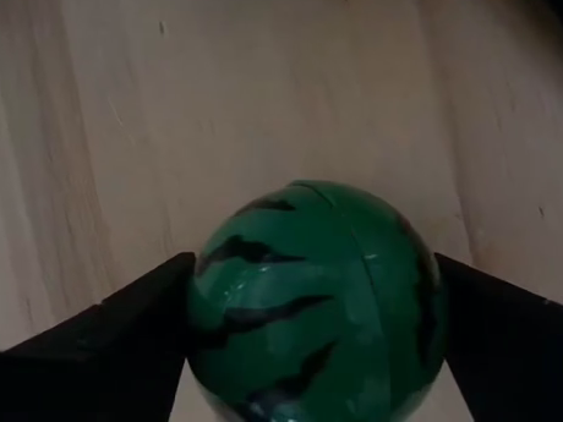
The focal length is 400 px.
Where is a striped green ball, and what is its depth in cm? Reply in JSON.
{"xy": [312, 302], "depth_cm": 7.1}
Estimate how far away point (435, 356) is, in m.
0.079
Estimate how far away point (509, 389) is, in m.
0.071
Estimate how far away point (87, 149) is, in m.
0.132
